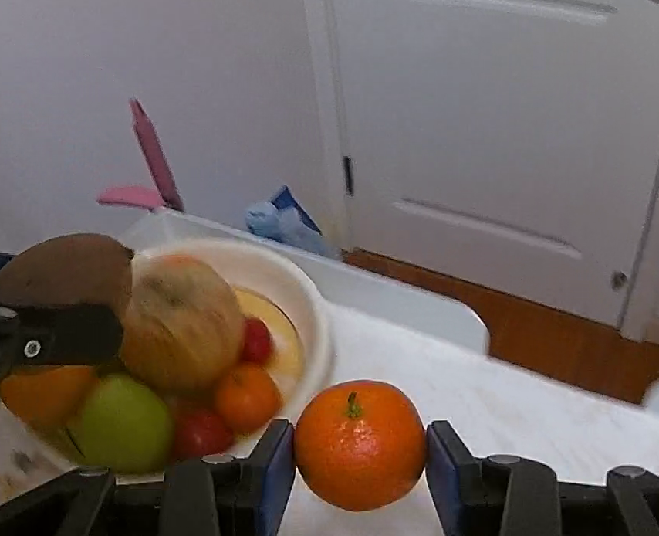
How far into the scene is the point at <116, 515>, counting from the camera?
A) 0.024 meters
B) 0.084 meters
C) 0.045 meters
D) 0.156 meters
B
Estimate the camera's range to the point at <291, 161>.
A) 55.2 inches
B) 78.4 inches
A
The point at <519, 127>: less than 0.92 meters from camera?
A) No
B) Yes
A
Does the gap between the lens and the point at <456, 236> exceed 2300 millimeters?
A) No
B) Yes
A
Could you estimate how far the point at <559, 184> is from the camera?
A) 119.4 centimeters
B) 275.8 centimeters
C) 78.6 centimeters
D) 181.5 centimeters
A
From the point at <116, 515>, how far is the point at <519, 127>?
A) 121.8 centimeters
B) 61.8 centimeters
A
